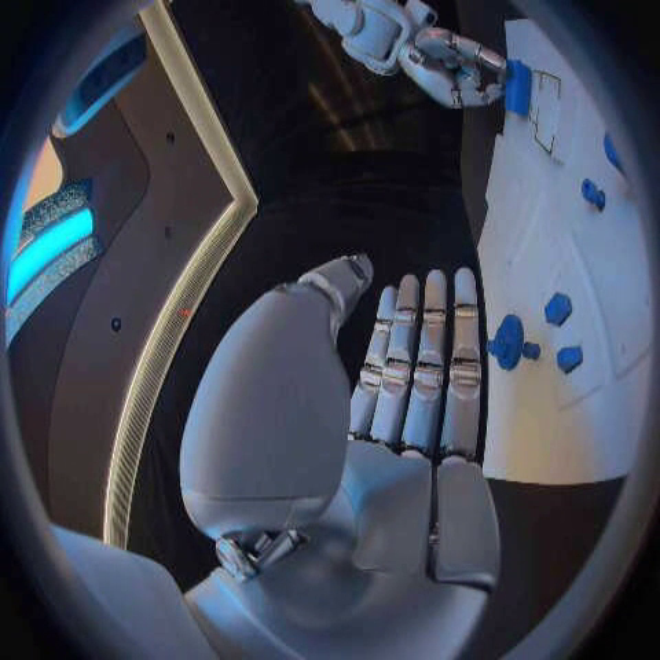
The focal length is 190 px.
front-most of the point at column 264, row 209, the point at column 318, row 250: The point at column 318, row 250.
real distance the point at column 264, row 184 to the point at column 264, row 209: 21.0 cm.
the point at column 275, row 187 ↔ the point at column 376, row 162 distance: 89.6 cm.
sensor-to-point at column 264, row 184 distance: 140.7 cm.
